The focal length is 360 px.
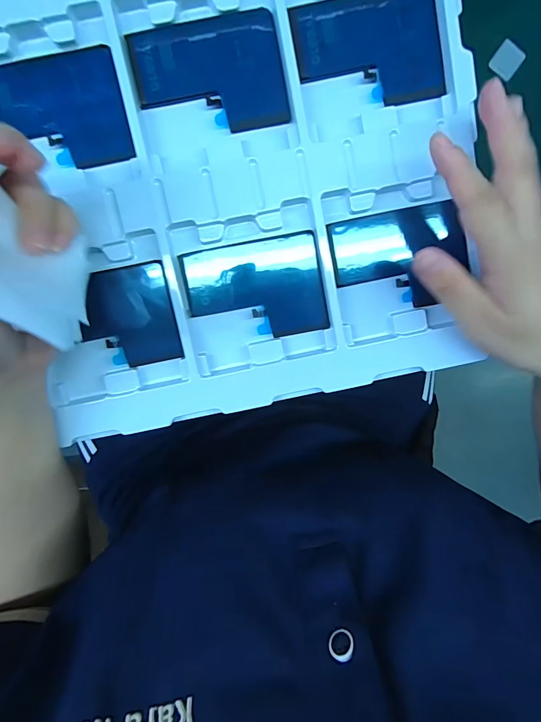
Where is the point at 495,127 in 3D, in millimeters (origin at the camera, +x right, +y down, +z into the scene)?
(123, -128, 194)

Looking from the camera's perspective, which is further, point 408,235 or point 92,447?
point 92,447

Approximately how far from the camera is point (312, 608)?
0.183 metres

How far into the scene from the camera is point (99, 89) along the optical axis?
0.210m

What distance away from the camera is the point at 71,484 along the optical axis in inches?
10.38

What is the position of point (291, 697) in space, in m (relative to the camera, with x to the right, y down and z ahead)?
(0.009, 0.139, 0.156)

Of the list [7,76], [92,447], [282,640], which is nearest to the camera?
[282,640]

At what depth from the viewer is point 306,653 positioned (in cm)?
16.7

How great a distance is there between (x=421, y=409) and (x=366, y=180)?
333mm

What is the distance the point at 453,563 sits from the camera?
198mm

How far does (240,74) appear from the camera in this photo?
216 millimetres

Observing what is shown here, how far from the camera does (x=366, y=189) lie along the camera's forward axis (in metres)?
0.228

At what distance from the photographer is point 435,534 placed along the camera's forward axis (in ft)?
0.692

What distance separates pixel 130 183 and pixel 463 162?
0.630 ft

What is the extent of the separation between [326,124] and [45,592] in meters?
0.354

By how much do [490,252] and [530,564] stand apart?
6.90 inches

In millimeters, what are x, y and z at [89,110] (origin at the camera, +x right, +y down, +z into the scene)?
(-110, -153, 212)

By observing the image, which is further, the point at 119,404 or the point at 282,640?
the point at 119,404

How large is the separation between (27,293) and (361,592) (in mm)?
212

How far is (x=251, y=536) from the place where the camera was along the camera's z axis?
0.215 m

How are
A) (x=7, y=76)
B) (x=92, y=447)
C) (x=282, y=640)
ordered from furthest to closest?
(x=92, y=447) → (x=7, y=76) → (x=282, y=640)

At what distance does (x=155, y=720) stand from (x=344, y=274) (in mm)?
242
